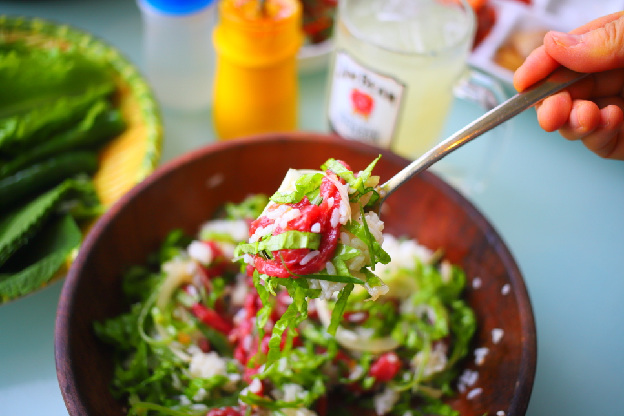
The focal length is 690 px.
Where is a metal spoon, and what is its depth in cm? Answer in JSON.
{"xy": [486, 123], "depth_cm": 34.0}
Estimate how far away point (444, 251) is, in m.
0.427
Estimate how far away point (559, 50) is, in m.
0.342
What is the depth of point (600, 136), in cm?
35.9
